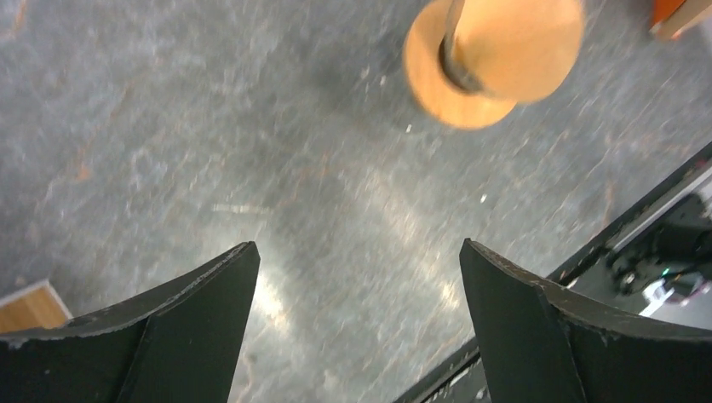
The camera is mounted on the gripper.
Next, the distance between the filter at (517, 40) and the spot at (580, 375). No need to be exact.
0.24 metres.
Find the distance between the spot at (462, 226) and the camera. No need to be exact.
0.49 metres.
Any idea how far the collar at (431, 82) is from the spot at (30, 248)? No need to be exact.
0.44 metres.
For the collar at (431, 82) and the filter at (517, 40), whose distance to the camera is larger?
The collar.
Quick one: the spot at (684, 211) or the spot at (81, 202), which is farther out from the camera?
The spot at (684, 211).
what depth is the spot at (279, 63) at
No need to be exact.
0.43 metres.
